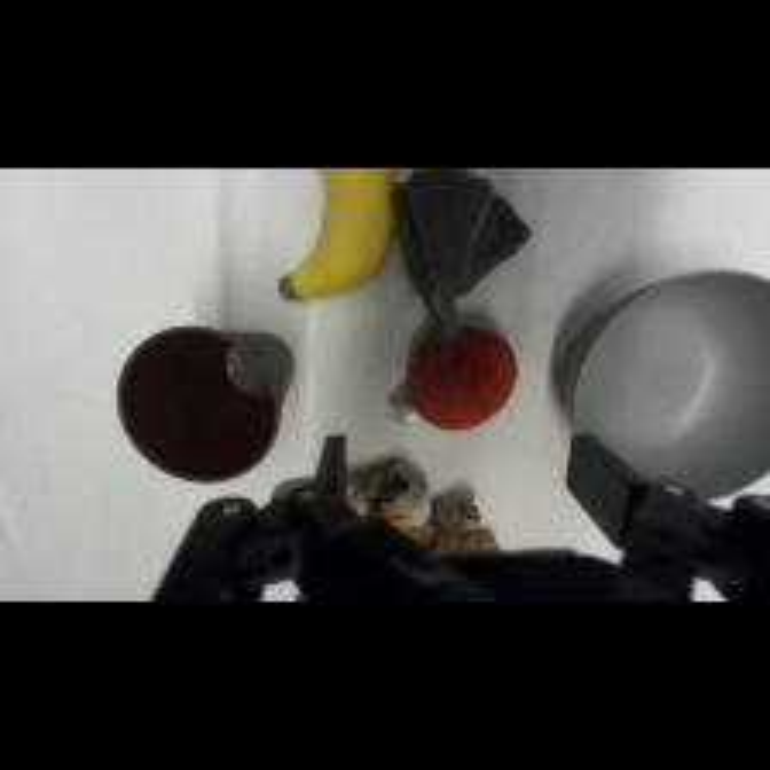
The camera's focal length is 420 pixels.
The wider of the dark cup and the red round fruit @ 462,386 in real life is the dark cup.
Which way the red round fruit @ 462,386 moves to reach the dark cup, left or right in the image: left.
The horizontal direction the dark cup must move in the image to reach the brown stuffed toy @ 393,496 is right.
